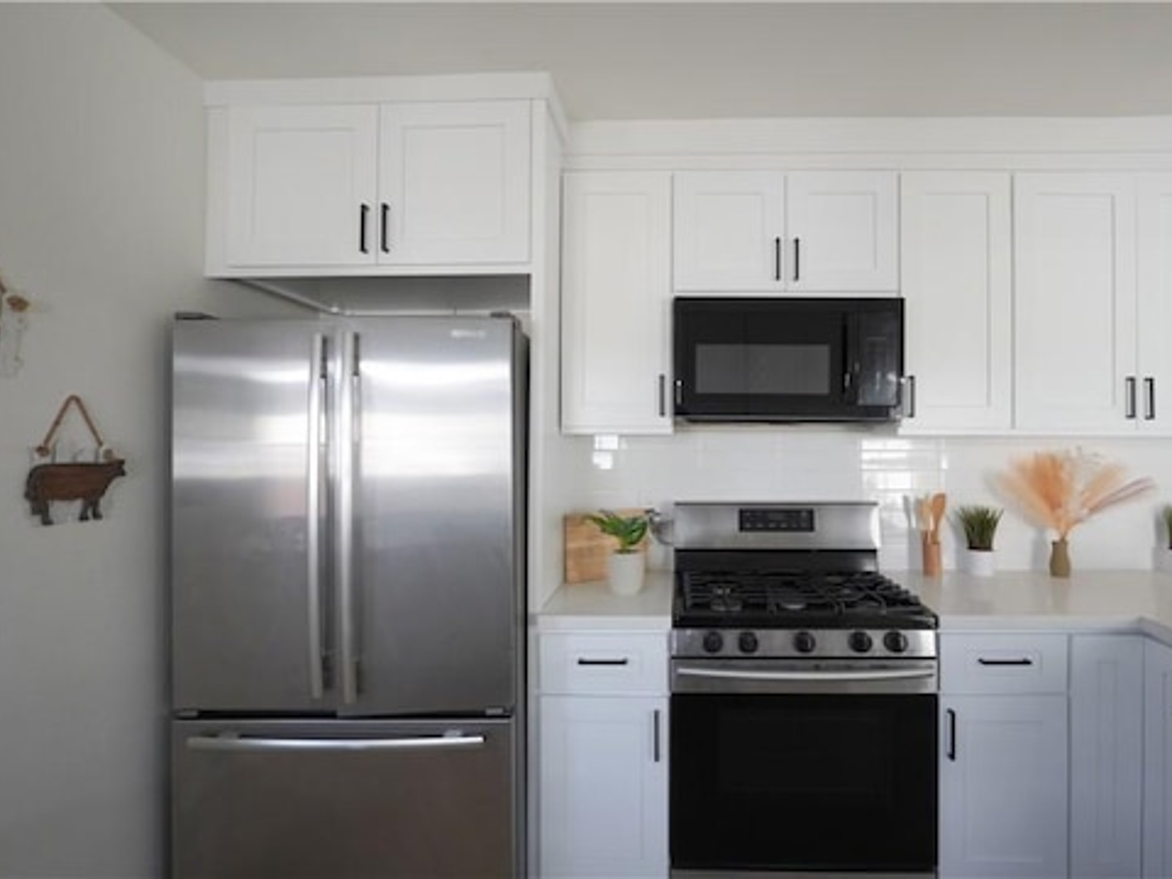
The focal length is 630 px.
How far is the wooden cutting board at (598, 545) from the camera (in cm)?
222.5
